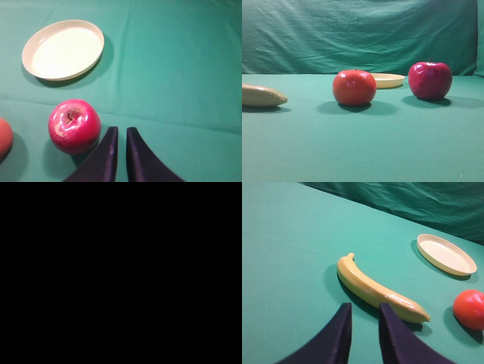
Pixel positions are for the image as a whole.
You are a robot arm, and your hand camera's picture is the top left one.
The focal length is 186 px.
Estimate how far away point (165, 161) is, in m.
0.283
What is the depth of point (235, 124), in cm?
30.2
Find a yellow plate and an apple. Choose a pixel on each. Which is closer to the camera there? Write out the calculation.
Yellow plate: at (62, 49), depth ~ 44.4 cm
Apple: at (74, 126), depth ~ 25.5 cm
Compare the depths: 25.5 < 44.4
Closer: apple
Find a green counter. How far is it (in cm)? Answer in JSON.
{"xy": [181, 75], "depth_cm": 36.5}
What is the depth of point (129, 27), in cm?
46.4
